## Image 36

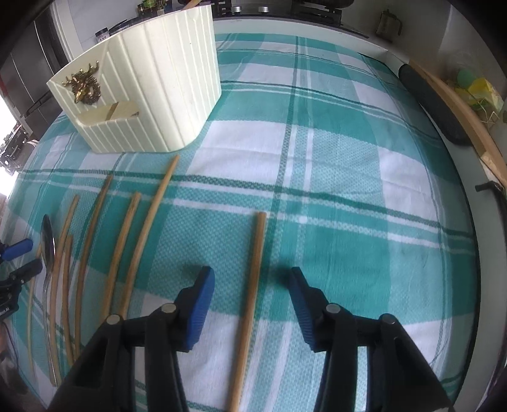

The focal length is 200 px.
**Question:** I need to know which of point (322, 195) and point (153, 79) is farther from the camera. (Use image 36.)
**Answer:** Point (322, 195).

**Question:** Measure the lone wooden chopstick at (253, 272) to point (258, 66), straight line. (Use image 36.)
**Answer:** Around 12.2 inches.

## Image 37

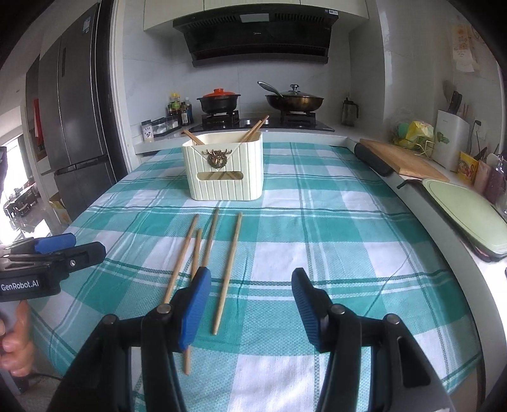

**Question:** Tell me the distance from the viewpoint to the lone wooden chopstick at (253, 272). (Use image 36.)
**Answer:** Around 4.9 inches.

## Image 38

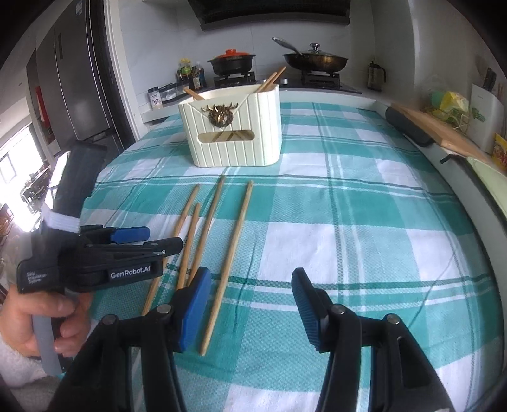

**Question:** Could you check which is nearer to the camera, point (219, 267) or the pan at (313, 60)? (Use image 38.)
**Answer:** Point (219, 267).

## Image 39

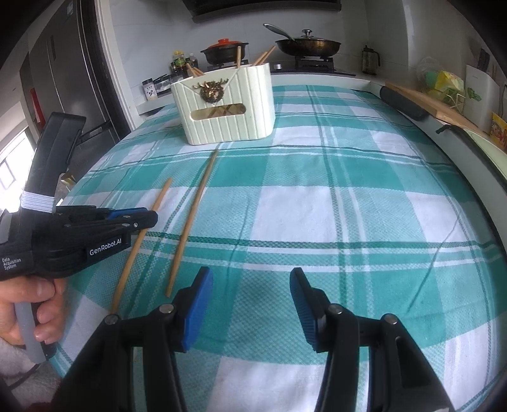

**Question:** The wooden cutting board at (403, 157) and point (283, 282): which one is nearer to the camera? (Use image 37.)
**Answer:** Point (283, 282).

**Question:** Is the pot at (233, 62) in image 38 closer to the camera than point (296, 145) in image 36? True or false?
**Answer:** False.

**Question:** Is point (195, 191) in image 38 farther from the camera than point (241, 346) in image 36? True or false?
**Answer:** True.

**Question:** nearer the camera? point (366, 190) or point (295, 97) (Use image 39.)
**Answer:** Point (366, 190).

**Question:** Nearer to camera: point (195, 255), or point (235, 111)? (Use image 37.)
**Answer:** Point (195, 255).

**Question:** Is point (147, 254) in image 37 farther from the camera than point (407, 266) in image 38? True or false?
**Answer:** True.

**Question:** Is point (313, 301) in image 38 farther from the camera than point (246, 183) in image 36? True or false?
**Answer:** False.

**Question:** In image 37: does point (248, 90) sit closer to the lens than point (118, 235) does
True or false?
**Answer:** False.

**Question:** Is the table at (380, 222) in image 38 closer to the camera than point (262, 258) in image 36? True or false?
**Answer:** False.

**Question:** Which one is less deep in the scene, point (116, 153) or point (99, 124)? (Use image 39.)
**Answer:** Point (116, 153).

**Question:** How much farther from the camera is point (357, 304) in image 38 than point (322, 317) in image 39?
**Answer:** 2.8 inches.

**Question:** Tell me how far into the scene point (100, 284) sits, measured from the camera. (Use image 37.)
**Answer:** Around 9.0 inches.

